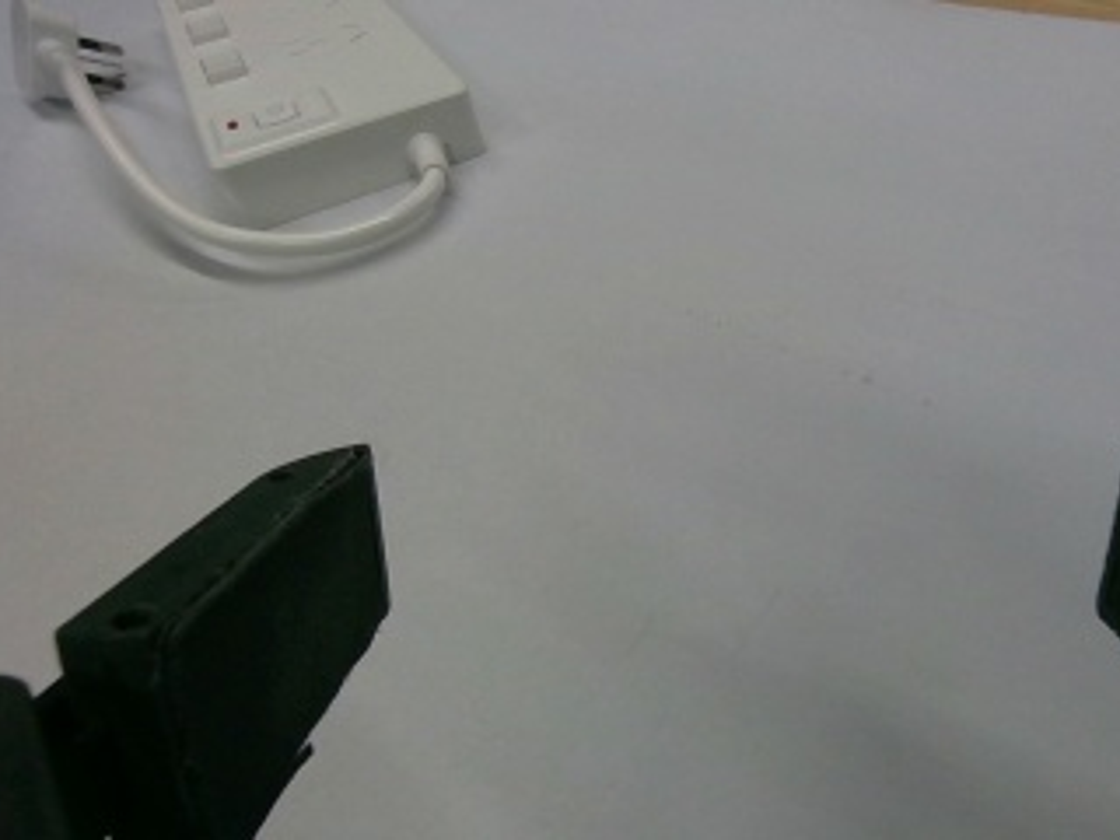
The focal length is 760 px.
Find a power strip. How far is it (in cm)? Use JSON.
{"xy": [320, 85], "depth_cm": 26.4}
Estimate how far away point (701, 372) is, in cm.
19.1
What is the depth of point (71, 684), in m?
0.056
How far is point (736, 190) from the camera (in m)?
0.245
